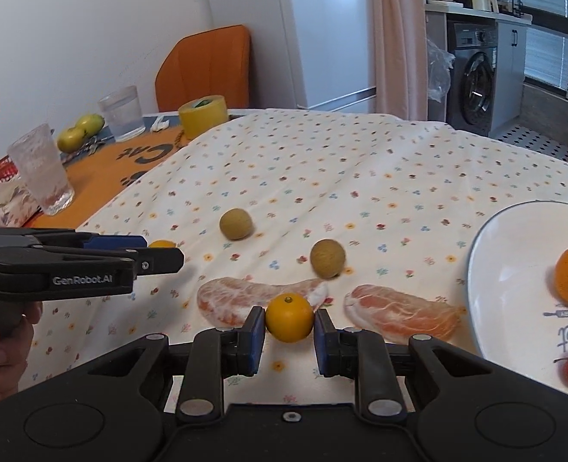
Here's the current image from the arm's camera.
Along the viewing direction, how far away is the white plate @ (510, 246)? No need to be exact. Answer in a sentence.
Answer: The camera is separated from the white plate @ (510, 246) by 184 mm.
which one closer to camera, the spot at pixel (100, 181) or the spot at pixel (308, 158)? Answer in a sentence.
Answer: In the depth comparison of the spot at pixel (100, 181) and the spot at pixel (308, 158), the closer one is the spot at pixel (308, 158).
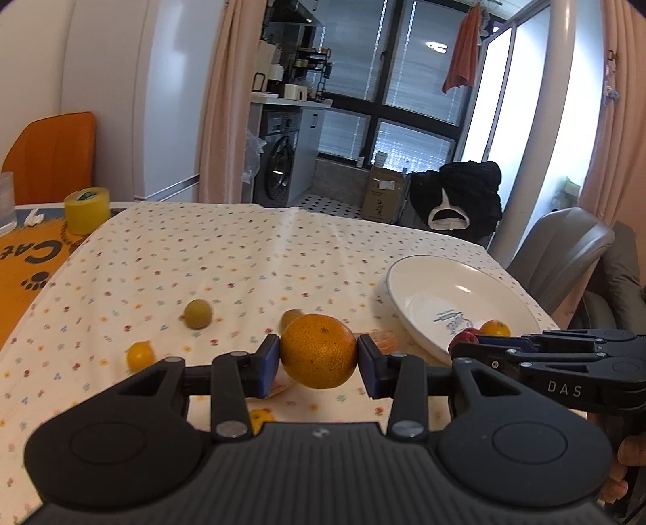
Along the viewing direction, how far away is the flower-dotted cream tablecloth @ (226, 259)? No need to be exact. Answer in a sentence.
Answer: The camera is separated from the flower-dotted cream tablecloth @ (226, 259) by 361 mm.
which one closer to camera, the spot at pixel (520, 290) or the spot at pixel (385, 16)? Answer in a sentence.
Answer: In the depth comparison of the spot at pixel (520, 290) and the spot at pixel (385, 16), the closer one is the spot at pixel (520, 290).
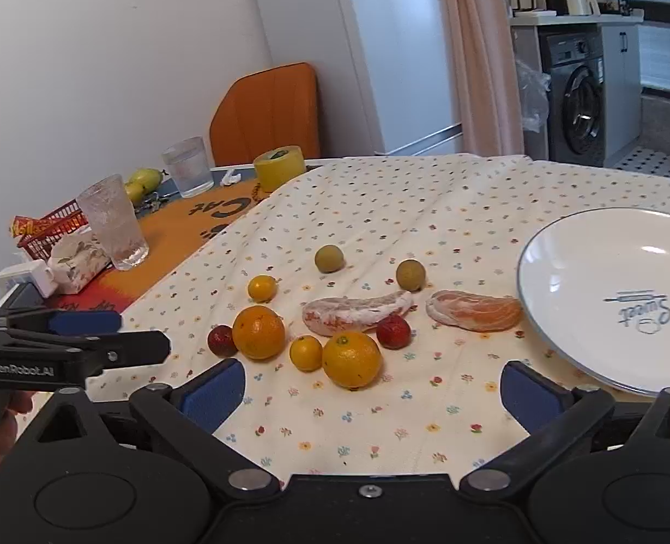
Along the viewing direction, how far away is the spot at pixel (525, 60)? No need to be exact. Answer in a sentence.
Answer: The camera is separated from the spot at pixel (525, 60) by 1313 mm.
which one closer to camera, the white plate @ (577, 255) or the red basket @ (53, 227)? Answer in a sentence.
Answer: In the depth comparison of the white plate @ (577, 255) and the red basket @ (53, 227), the closer one is the white plate.
